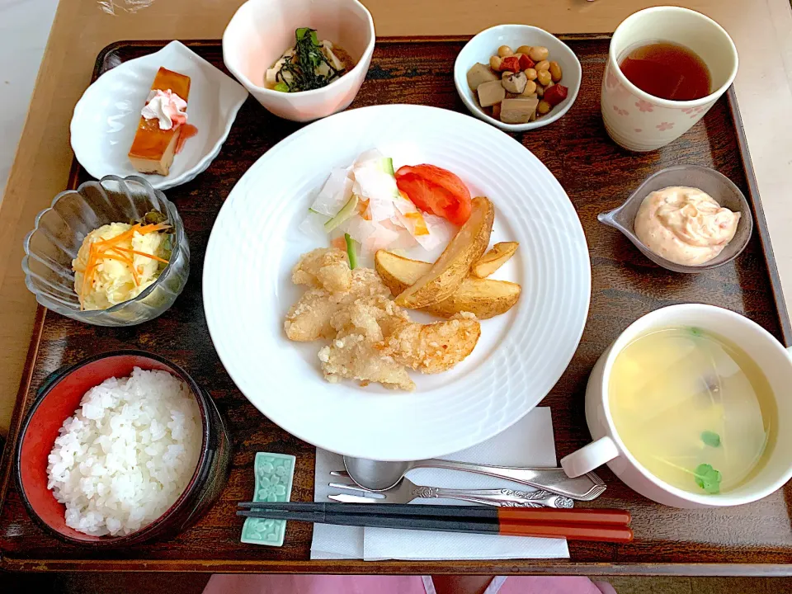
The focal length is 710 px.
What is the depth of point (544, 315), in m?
0.443
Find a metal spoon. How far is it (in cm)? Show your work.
Position in the image: (525, 476)
Edges: (344, 466), (604, 483)
Size in the image = sqrt((604 - 344)^2 + (483 - 466)^2) = 261 px
True size: about 15.2 cm
Depth = focal length * true size / size in the image = 710 * 15.2 / 261 = 41.3 cm
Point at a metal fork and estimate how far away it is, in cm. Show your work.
Position in the image: (461, 494)
Edges: (327, 496), (573, 502)
Size in the image = sqrt((573 - 327)^2 + (502 - 496)^2) = 246 px
True size: about 14.3 cm
Depth = focal length * true size / size in the image = 710 * 14.3 / 246 = 41.3 cm
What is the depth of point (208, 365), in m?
0.460
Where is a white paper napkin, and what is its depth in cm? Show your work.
Position in the image: (445, 544)
Edges: (311, 546), (553, 464)
Size in the image = sqrt((553 - 311)^2 + (546 - 464)^2) = 256 px
True size: about 14.9 cm
Depth = focal length * true size / size in the image = 710 * 14.9 / 256 = 41.3 cm
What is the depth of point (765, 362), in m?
0.398
